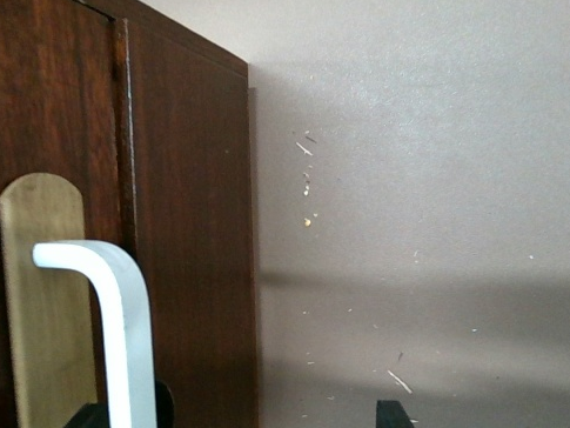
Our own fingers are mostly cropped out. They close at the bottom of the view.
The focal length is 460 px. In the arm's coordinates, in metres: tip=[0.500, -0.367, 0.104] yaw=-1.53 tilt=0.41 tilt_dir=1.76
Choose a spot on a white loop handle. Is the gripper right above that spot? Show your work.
White loop handle: pixel (122, 358)
Where the gripper would land: (330, 323)
Gap right in the picture ≈ -0.017 m
Gap up in the picture ≈ 0.036 m, after correcting for the viewing angle (in raw pixels, the point is below the landing spot)
Picture right, in the arm's axes = (cos(yaw), sin(yaw)) = (cos(-1.53), sin(-1.53)) = (0.041, -0.999)
Picture up, in the arm's axes = (-sin(yaw), cos(yaw)) = (0.999, 0.041)
Move = gap right × picture right + gap up × picture up = -0.017 × (0.041, -0.999) + 0.036 × (0.999, 0.041) = (0.035, 0.018) m
Goal = tip + move = (0.500, -0.367) + (0.035, 0.018) = (0.535, -0.349) m
Length of the move = √(0.035² + 0.018²) = 0.039 m
Lined up (within 0.02 m)? 0.039 ≥ 0.02, so no
